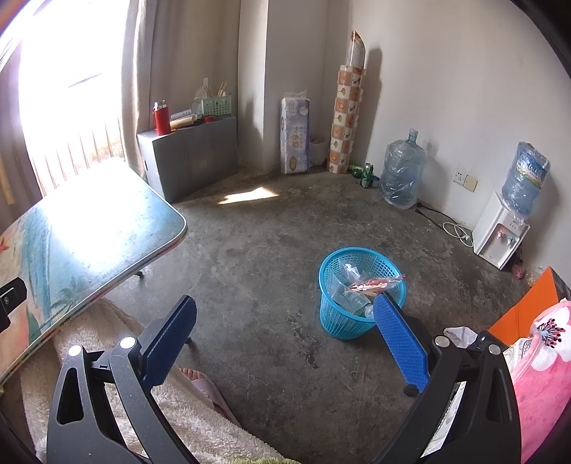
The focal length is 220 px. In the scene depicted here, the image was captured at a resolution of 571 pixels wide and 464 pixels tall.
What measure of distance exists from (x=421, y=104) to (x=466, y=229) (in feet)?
2.92

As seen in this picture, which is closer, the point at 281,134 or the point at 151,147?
the point at 151,147

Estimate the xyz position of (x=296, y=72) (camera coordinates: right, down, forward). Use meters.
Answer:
(0.085, -1.087, 1.166)

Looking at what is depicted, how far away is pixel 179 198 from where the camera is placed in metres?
1.20

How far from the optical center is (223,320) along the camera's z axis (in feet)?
2.19

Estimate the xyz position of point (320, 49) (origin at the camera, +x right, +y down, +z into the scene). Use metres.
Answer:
(0.275, -1.377, 1.163)

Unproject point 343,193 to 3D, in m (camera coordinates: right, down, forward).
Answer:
(0.378, -0.264, 1.320)

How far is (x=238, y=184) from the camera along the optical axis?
1.34 meters

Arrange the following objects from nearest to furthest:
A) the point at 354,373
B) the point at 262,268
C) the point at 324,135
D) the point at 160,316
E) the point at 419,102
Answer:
the point at 354,373 < the point at 160,316 < the point at 262,268 < the point at 419,102 < the point at 324,135

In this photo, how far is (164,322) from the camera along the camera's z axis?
0.272 ft

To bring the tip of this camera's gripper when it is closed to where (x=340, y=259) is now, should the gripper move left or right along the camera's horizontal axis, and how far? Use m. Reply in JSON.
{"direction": "right", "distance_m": 0.167}

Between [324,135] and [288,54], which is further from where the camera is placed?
[324,135]

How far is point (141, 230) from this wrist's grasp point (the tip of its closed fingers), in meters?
0.26

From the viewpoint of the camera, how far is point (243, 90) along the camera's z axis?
1.22 m

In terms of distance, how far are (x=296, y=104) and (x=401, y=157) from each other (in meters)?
0.72

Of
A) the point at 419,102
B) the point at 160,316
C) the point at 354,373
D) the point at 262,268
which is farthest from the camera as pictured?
the point at 419,102

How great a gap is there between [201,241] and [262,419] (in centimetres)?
75.7

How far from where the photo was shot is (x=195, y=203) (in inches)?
46.10

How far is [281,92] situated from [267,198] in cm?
71.2

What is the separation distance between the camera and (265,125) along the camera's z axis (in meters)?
1.27

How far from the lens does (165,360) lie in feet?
0.24

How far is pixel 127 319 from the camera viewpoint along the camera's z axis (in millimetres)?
265

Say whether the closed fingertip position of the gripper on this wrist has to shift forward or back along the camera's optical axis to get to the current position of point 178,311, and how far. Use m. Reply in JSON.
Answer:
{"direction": "back", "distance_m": 0.035}

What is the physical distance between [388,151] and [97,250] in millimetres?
1422

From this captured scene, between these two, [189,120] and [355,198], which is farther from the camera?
[355,198]

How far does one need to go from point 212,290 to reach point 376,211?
973 millimetres

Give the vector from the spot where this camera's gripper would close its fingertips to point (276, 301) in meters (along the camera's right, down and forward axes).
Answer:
(-0.026, 0.190, 0.607)
